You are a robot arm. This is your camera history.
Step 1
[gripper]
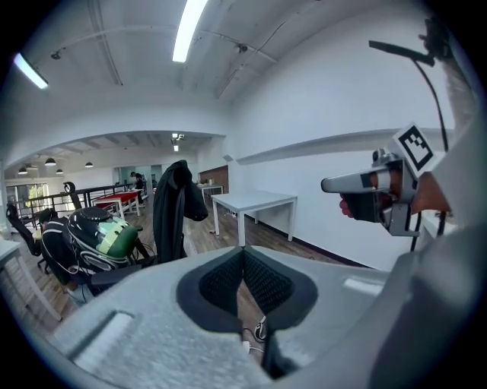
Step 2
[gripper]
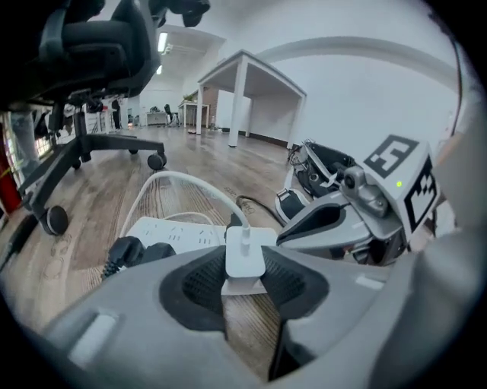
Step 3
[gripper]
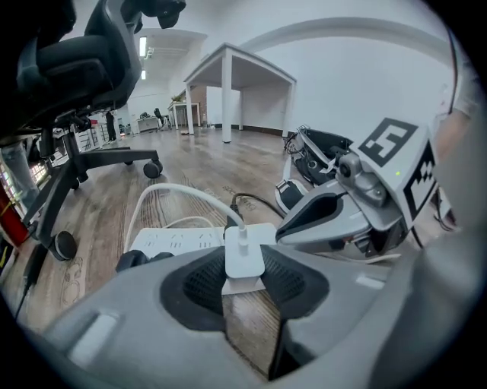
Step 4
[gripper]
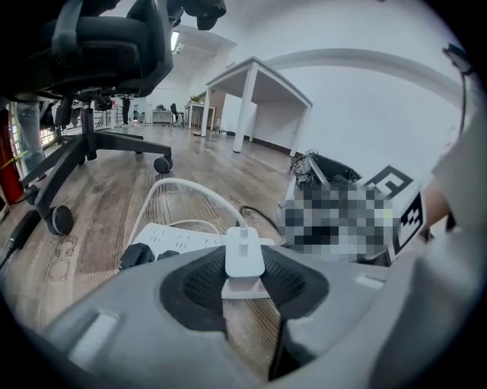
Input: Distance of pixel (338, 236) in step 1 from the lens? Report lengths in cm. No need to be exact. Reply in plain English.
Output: Depth: 111 centimeters.
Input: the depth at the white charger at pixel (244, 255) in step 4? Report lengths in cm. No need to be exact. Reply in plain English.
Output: Somewhere near 9 centimeters.
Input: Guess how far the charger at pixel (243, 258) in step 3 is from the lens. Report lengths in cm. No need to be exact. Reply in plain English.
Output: The camera is 10 centimeters from the charger at pixel (243, 258) in step 3.
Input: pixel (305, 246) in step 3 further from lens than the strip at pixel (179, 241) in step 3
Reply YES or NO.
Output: NO
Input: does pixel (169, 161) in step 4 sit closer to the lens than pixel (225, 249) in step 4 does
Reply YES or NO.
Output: NO
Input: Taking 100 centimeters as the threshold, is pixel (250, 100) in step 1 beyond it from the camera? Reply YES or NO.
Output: YES
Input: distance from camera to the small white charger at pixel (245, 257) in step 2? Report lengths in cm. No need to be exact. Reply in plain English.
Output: I'd say 9 centimeters.
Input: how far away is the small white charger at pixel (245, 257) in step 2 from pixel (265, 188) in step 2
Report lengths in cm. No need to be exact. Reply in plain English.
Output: Just about 29 centimeters.
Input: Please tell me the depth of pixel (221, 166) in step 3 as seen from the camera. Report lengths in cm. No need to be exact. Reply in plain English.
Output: Roughly 46 centimeters.
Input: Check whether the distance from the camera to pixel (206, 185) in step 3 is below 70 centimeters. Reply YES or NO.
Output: YES
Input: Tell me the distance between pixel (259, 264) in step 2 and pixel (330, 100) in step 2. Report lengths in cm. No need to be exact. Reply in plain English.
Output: Straight line: 165 centimeters.
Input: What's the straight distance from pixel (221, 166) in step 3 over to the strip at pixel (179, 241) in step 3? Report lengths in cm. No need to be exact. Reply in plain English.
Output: That's roughly 36 centimeters.
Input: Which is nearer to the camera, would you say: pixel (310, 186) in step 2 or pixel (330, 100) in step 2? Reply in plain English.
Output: Pixel (310, 186) in step 2, I think.
